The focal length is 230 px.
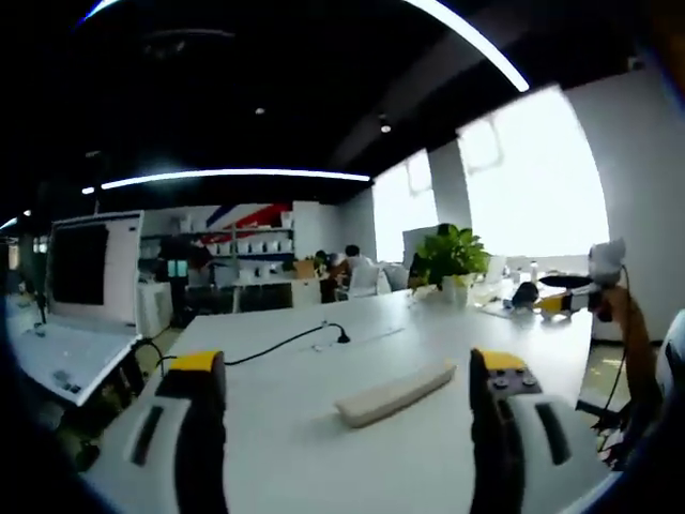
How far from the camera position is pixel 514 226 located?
201.9 cm

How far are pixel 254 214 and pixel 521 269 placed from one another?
5.07m

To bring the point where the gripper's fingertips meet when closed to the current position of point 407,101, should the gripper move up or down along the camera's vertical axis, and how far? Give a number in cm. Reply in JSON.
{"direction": "up", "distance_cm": 197.4}

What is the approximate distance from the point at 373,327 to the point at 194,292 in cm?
378.7

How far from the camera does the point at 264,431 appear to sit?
0.23 metres

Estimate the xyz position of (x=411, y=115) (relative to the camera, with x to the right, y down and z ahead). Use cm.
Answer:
(85.9, -191.4, 259.3)

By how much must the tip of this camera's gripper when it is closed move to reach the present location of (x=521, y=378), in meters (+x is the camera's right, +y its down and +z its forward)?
(0.074, 0.001, -0.063)

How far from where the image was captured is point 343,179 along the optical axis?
193.60 inches

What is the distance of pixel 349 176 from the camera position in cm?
423.3

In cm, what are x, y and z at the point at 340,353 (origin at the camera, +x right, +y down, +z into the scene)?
(-2.2, 25.9, 54.0)

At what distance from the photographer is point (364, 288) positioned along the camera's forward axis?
2.89 metres

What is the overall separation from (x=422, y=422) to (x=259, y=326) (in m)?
0.72

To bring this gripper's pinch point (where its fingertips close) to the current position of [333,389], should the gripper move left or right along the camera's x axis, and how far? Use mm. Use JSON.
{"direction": "left", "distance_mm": 28}

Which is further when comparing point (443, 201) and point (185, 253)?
point (185, 253)

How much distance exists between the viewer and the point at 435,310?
904 millimetres

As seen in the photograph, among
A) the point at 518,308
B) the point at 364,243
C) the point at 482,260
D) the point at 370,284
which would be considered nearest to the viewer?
the point at 518,308

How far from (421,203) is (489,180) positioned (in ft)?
4.33

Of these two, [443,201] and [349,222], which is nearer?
[443,201]

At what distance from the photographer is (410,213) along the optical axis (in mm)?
3697

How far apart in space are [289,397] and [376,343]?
0.33m

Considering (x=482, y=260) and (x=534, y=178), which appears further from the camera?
(x=534, y=178)

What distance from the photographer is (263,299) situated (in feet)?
12.60

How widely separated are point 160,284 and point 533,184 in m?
5.22

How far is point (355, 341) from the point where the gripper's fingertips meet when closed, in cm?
54.6

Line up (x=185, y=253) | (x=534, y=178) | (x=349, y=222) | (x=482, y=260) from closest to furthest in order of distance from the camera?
1. (x=482, y=260)
2. (x=534, y=178)
3. (x=185, y=253)
4. (x=349, y=222)

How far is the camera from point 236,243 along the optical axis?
4422 mm

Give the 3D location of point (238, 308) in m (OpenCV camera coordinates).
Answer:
(-1.671, 0.829, 3.007)
